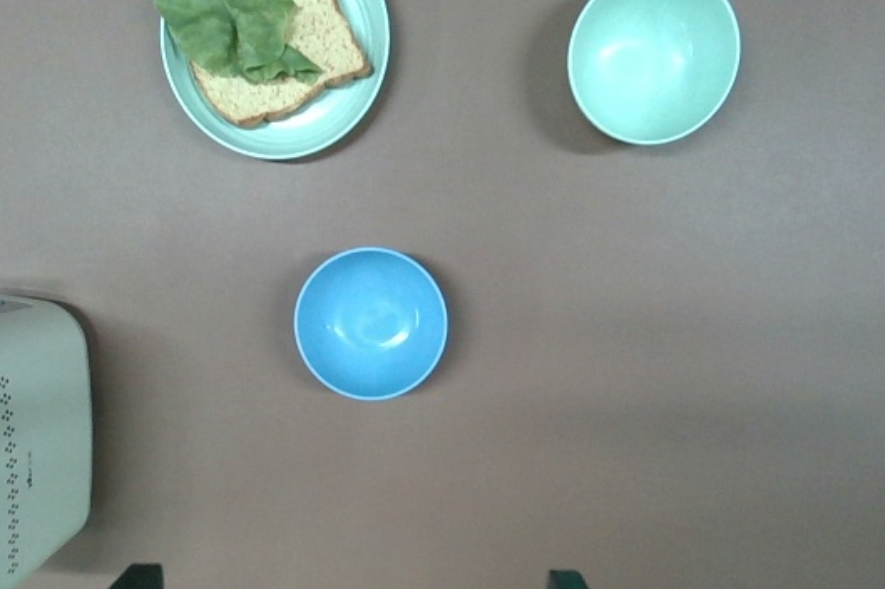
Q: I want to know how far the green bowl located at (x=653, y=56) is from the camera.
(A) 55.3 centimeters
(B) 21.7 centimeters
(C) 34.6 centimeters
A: A
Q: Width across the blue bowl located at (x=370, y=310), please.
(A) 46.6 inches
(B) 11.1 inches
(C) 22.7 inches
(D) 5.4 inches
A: D
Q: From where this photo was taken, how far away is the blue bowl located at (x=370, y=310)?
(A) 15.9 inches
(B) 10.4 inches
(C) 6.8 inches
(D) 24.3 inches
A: D
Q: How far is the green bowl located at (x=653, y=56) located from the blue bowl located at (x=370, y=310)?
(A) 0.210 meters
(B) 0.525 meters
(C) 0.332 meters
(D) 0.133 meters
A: C
